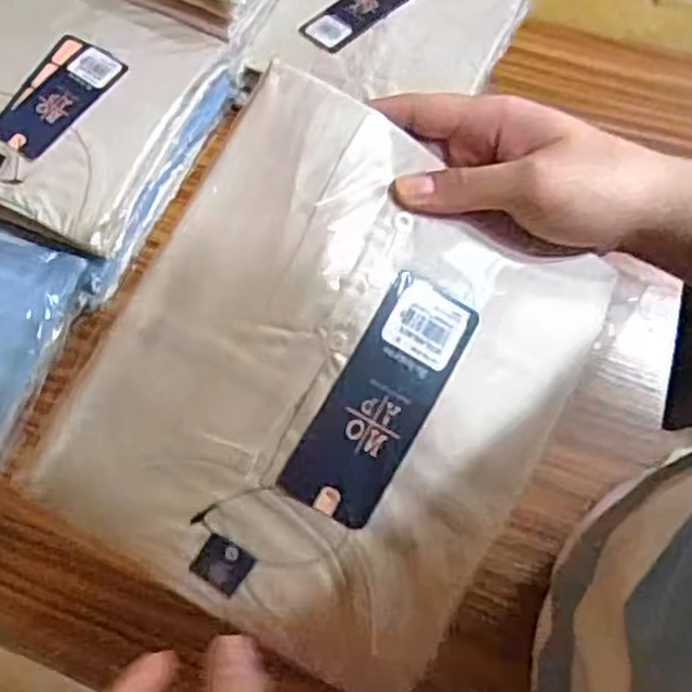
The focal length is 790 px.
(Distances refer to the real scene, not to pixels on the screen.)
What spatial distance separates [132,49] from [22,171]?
152 mm

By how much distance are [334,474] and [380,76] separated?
448 millimetres

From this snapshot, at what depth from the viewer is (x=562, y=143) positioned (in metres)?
0.38

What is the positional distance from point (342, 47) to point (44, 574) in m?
0.52

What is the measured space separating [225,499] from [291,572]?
47 mm

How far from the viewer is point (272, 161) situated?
391 millimetres

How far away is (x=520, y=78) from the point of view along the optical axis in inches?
32.98

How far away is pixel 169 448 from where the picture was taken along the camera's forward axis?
1.243ft

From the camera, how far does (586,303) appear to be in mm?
418

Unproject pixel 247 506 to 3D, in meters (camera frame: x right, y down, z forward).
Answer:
(-0.049, 0.076, 0.384)

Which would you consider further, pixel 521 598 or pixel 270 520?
pixel 521 598

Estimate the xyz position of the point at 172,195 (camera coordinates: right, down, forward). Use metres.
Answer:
(-0.157, -0.135, 0.685)

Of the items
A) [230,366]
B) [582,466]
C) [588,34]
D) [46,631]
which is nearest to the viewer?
[230,366]

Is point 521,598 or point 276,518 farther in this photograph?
point 521,598

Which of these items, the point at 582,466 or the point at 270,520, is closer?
the point at 270,520

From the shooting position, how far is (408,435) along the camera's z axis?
39.2 cm

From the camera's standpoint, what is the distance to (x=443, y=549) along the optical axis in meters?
0.40

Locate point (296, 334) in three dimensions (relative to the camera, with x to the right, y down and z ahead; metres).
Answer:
(-0.026, -0.006, 0.380)

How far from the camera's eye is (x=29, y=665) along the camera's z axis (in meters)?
0.47

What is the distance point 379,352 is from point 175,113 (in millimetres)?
332

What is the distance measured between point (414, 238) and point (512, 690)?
324mm

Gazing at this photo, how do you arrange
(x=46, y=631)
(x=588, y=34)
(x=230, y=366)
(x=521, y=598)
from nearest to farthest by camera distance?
(x=230, y=366), (x=46, y=631), (x=521, y=598), (x=588, y=34)

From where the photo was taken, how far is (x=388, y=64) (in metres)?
0.72
